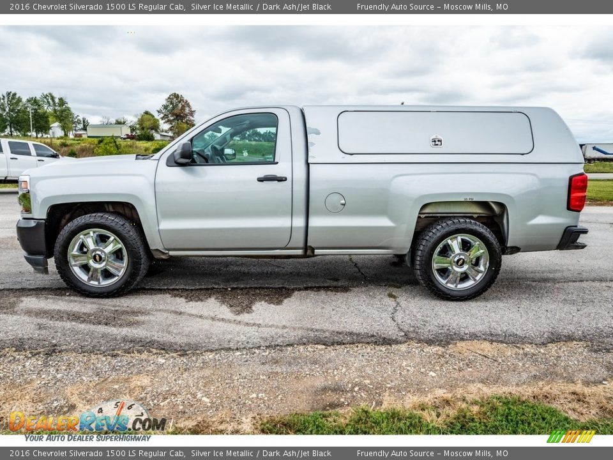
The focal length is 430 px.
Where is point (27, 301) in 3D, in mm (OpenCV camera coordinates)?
(-2762, 712, 4305)

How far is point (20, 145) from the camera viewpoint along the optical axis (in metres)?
14.9

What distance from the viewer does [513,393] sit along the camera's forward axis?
2760 mm

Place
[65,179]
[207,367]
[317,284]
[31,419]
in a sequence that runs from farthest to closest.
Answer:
1. [317,284]
2. [65,179]
3. [207,367]
4. [31,419]

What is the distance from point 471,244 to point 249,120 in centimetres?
259

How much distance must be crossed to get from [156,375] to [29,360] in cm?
100

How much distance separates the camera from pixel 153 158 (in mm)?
4359

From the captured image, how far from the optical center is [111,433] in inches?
93.3

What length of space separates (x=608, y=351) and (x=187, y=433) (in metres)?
3.17

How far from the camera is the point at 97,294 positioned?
437cm

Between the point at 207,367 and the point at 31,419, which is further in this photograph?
the point at 207,367

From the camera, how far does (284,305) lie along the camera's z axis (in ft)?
14.2

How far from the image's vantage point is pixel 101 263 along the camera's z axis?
434 centimetres

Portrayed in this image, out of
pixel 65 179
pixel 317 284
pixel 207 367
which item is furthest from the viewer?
pixel 317 284

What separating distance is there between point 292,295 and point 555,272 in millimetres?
3515

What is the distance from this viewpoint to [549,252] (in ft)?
22.1

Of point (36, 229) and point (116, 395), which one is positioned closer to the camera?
point (116, 395)

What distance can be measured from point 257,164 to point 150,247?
1380mm

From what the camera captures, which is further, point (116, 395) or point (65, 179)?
point (65, 179)

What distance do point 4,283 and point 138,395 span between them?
322 centimetres

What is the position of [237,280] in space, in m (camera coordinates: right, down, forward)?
(-0.82, 0.59, 5.14)

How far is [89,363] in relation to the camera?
3.11 m

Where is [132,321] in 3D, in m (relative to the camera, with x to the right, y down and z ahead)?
(-1.55, 0.82, 3.87)
